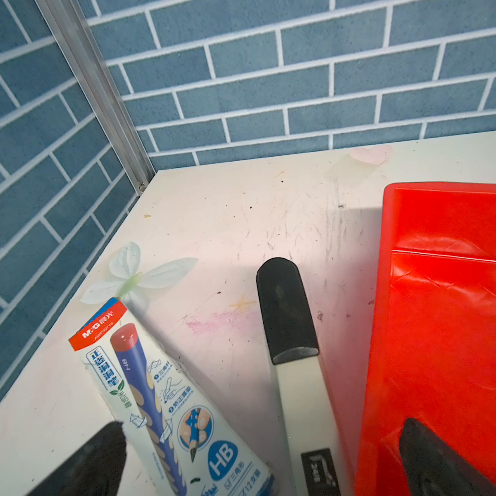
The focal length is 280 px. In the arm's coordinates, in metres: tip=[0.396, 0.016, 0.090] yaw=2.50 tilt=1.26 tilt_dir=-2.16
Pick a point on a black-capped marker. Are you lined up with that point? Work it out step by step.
Black-capped marker: at (287, 309)
Spot straight below the gripper: (283, 480)
Gap right in the picture: about 0.012 m
Gap up in the picture: about 0.065 m
Picture right, in the arm's axes = (cos(yaw), sin(yaw)) = (cos(2.50), sin(2.50)) = (-0.801, 0.598)
Picture up, in the arm's axes = (-sin(yaw), cos(yaw)) = (-0.598, -0.801)
Move = gap right * picture right + gap up * picture up = 0.012 * (-0.801, 0.598) + 0.065 * (-0.598, -0.801) = (-0.048, -0.045) m
Target = tip + move = (0.396, 0.016) + (-0.048, -0.045) = (0.348, -0.029) m
Distance to move = sqrt((-0.048)^2 + (-0.045)^2) = 0.066 m
Lined up (within 0.02 m)? 0.066 >= 0.02, so no
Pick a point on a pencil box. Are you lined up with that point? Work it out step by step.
Pencil box: at (156, 386)
Spot straight below the gripper: (283, 480)
Gap right in the picture: about -0.084 m
Gap up in the picture: about 0.050 m
Picture right, in the arm's axes = (cos(yaw), sin(yaw)) = (cos(2.50), sin(2.50)) = (-0.801, 0.598)
Picture up, in the arm's axes = (-sin(yaw), cos(yaw)) = (-0.598, -0.801)
Move = gap right * picture right + gap up * picture up = -0.084 * (-0.801, 0.598) + 0.050 * (-0.598, -0.801) = (0.037, -0.090) m
Target = tip + move = (0.396, 0.016) + (0.037, -0.090) = (0.433, -0.074) m
Distance to move = sqrt(0.037^2 + (-0.090)^2) = 0.097 m
Lined up (within 0.02 m)? 0.097 >= 0.02, so no
